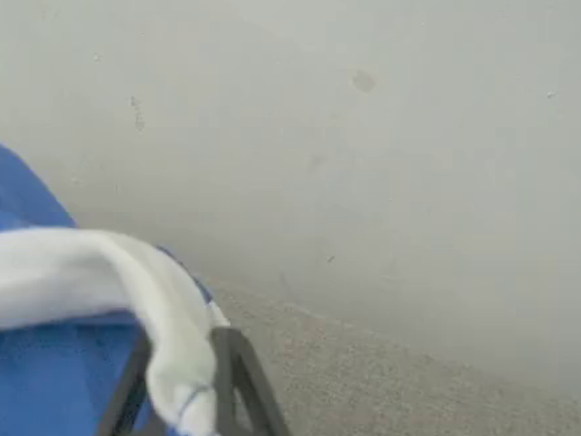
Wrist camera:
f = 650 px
I want to know how far pixel column 428, row 77 is from the camera. Use m. I'd estimate 0.285 meters.
Which is nearest the camera out of pixel column 363, row 117 and pixel column 408, row 415? Pixel column 408, row 415 is in front.
Along the viewing direction, how far away is pixel column 536, row 131 (m)? That's 0.285 meters.
